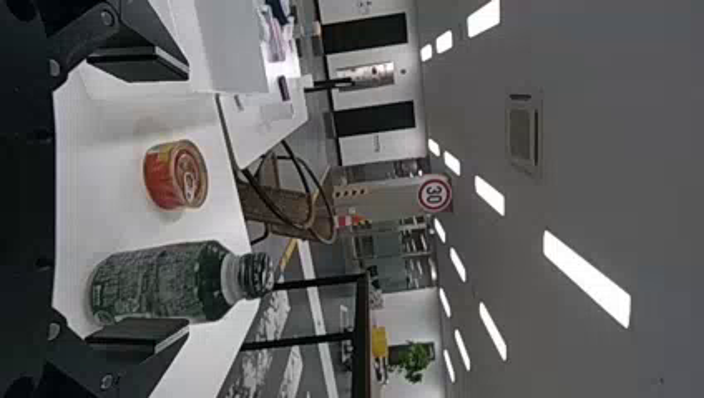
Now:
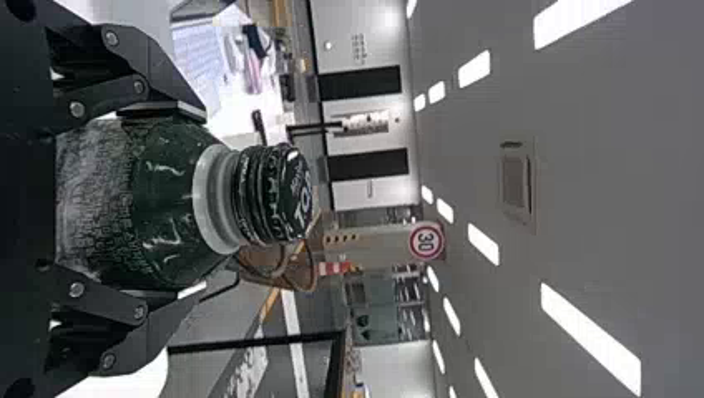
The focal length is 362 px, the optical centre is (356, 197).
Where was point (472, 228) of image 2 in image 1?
[479, 180]
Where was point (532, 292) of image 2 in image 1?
[535, 240]
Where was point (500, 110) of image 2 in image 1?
[509, 61]
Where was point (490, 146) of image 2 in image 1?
[498, 97]
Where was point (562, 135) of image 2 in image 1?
[570, 87]
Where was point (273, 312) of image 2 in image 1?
[291, 262]
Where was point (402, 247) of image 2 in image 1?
[411, 200]
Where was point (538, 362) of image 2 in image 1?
[539, 303]
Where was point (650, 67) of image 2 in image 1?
[661, 17]
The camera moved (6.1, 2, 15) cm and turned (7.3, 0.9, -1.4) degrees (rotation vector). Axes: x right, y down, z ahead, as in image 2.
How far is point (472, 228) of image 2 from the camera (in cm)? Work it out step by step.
Match in image 1: (479, 180)
Lens distortion: small
Without the rotation = (479, 180) rotated by (-7.3, -0.9, 1.4) degrees = (473, 229)
Shift in x = 473 − 472 = 1 px, too small to triangulate
Depth by eye ≈ 539.9 cm
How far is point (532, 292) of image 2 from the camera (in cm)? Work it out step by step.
Match in image 1: (535, 240)
Lens distortion: small
Without the rotation = (535, 240) rotated by (-7.3, -0.9, 1.4) degrees = (531, 292)
Shift in x = 531 − 532 = -1 px, too small to triangulate
Depth by eye ≈ 366.6 cm
